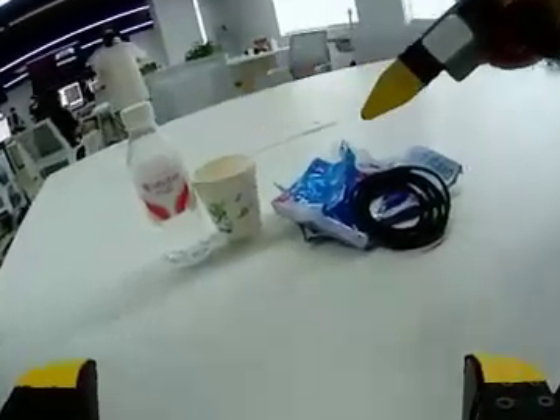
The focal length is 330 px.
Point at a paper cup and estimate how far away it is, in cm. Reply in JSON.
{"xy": [226, 180], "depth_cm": 32.4}
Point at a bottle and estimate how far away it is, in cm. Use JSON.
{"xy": [156, 169], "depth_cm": 29.1}
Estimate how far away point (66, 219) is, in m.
0.56
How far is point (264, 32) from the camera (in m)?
4.54
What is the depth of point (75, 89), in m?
2.74
